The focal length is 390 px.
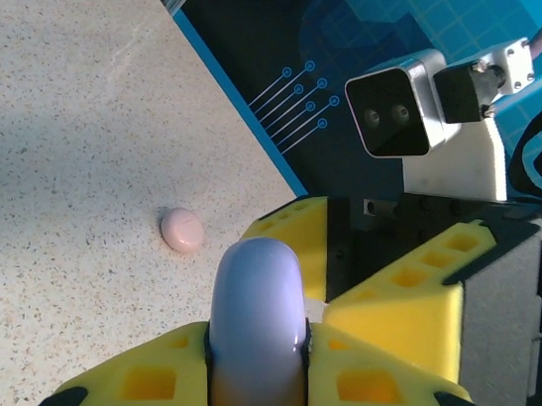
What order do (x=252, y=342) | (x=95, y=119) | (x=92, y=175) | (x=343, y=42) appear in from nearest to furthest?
(x=252, y=342), (x=92, y=175), (x=95, y=119), (x=343, y=42)

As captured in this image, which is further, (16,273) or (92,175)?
(92,175)

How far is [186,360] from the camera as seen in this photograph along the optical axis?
7.3 centimetres

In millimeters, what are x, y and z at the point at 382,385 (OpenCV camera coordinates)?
(20, 33, 70)

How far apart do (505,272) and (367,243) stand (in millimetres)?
99

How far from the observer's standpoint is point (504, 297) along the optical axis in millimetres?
114

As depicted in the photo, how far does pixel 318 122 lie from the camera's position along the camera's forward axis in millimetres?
686

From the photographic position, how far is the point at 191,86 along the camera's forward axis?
59.1 cm

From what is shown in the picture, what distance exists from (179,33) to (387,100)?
0.581 m

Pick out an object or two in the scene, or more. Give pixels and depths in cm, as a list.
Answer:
- pale pink rounded case (181, 230): 39.0 cm

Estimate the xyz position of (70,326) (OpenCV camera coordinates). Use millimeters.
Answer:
(-149, 92, 278)

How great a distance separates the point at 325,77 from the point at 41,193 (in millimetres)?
493

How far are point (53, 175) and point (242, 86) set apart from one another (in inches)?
18.14

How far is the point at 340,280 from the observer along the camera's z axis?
8.45 inches

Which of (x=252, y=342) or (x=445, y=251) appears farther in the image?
(x=445, y=251)

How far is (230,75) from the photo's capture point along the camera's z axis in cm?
72.9

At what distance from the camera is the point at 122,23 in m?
0.537

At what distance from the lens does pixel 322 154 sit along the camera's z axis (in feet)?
2.289
